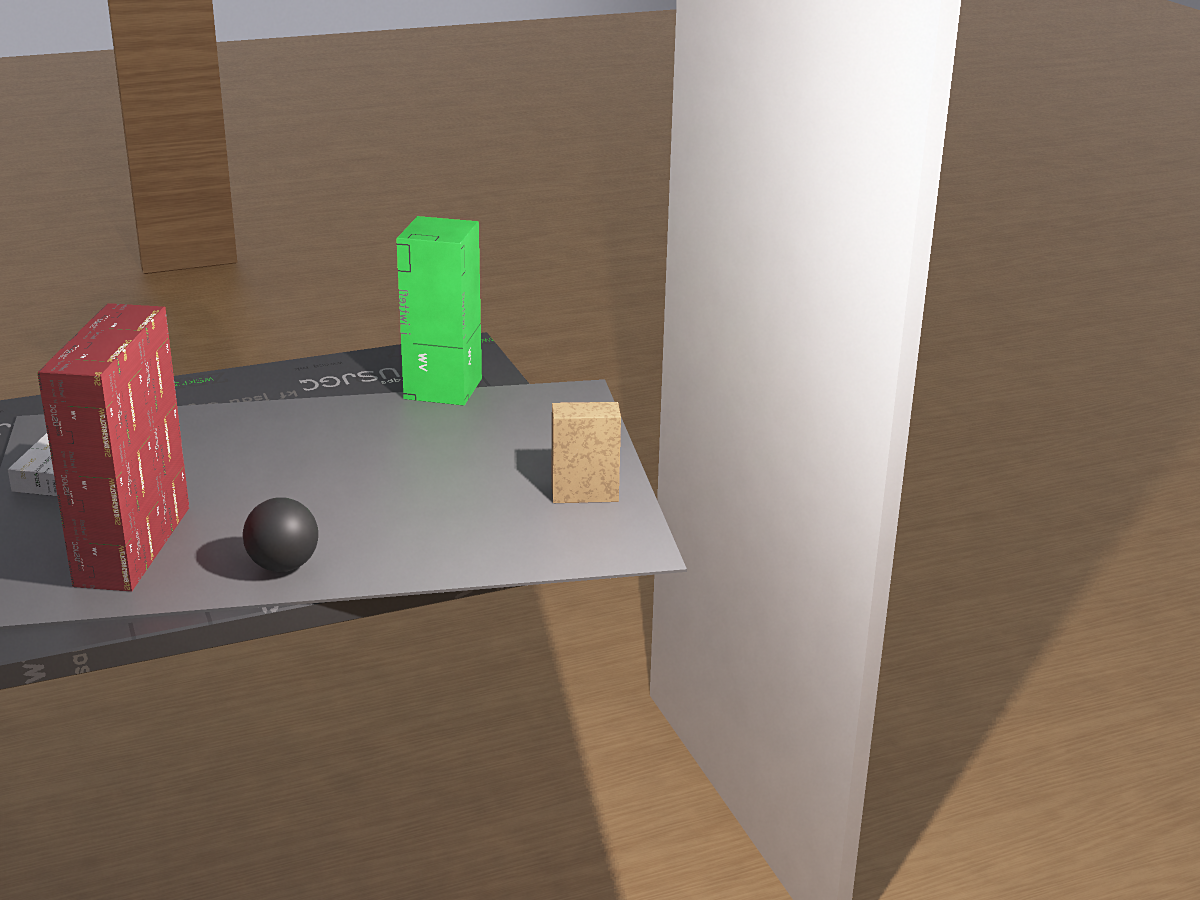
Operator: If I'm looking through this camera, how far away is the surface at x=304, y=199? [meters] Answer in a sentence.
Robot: Its depth is about 4.21m.
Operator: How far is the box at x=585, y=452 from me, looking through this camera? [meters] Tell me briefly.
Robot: About 1.51m from the camera.
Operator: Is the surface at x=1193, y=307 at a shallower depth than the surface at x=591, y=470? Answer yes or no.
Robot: no
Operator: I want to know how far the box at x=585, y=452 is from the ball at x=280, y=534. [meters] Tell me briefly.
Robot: Roughly 0.31m.
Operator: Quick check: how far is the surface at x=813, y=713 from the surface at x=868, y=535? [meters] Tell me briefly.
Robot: Best guess: 0.28m.
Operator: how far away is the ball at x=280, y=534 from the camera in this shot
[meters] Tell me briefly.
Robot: Approximately 1.38m.
